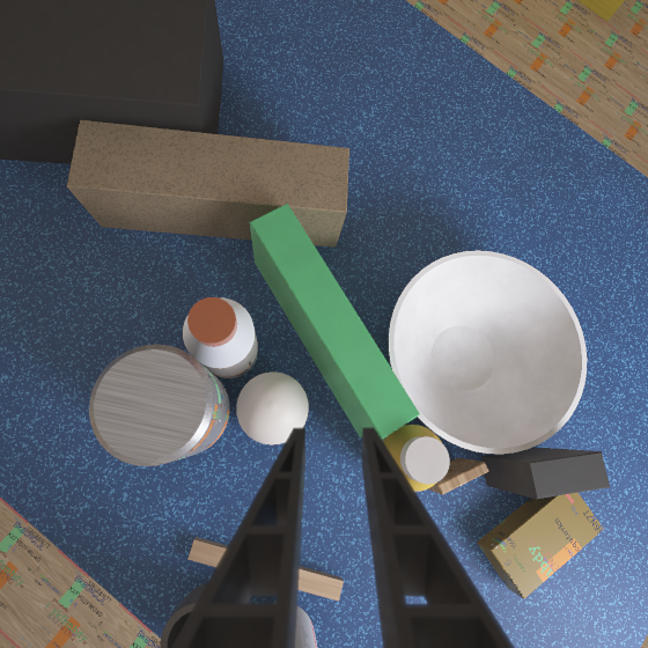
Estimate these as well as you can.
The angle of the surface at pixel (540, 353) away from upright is 44°.
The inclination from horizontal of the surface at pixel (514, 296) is 48°.
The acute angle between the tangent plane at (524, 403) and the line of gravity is 44°.
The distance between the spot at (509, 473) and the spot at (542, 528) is 2.3 in.
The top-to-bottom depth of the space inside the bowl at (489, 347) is 2.1 in.
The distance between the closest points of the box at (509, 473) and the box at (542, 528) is 0.2 in.
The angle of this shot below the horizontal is 76°.
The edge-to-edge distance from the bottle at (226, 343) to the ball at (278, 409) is 0.4 in.
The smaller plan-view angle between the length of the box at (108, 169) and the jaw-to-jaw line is 3°.
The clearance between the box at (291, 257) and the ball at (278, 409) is 0.9 in.
